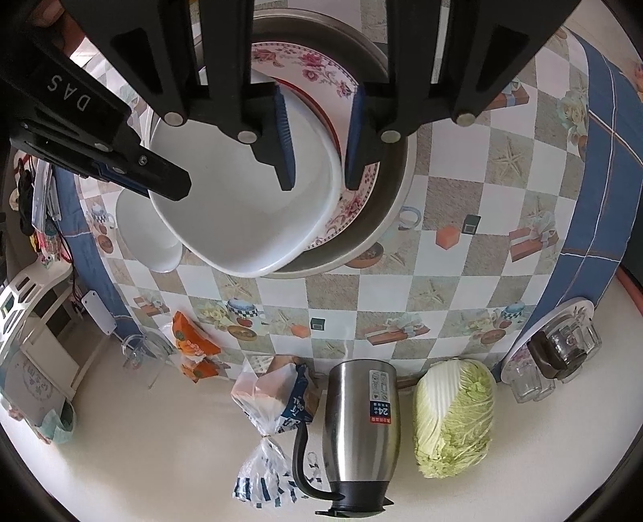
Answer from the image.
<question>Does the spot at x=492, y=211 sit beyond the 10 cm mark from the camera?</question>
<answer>yes</answer>
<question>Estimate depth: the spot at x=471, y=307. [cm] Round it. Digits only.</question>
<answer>30</answer>
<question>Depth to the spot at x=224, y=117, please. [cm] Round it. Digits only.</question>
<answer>7</answer>
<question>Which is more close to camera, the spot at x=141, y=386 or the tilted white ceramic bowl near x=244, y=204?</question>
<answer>tilted white ceramic bowl near x=244, y=204</answer>
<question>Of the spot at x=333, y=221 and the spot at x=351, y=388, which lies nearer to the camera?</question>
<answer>spot at x=333, y=221</answer>
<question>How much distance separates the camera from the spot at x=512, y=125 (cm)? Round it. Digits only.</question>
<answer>18</answer>
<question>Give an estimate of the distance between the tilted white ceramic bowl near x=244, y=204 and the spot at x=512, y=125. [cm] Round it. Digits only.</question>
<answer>27</answer>
